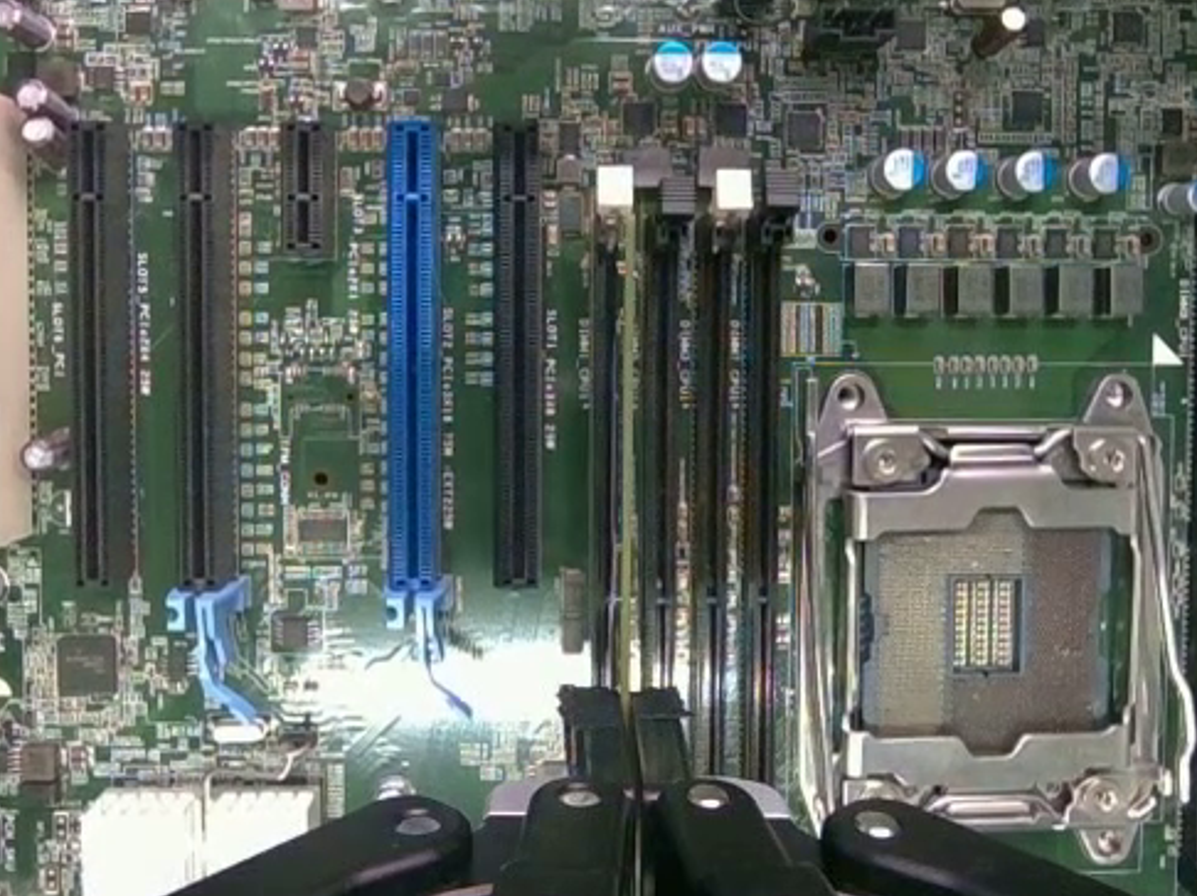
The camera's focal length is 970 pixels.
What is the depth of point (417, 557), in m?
0.192
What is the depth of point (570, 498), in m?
0.201
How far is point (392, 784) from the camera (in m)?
0.201
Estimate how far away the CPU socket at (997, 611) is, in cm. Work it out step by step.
Actual span ≈ 8.4 cm
Endpoints: (995, 824), (999, 423)
Span in pixels = sqrt((999 - 995)^2 + (824 - 423)^2) = 401 px
Distance = focal length * actual span / span in pixels = 970 * 8.4 / 401 = 20.3 cm
